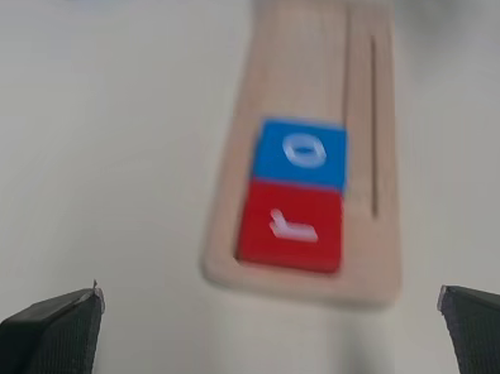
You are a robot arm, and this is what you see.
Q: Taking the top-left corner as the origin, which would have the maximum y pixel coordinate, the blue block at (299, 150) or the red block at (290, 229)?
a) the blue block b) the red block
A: b) the red block
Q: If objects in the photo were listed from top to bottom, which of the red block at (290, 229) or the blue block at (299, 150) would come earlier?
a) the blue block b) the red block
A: a) the blue block
